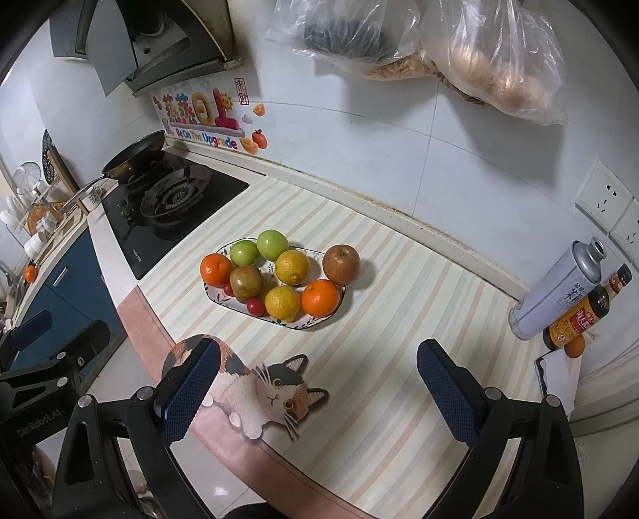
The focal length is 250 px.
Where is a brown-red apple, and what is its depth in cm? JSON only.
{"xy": [342, 264], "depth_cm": 37.2}
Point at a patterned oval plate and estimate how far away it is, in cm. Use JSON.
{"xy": [308, 324], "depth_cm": 38.4}
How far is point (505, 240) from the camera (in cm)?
34.8
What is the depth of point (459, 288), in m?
0.42
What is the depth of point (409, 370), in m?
0.35
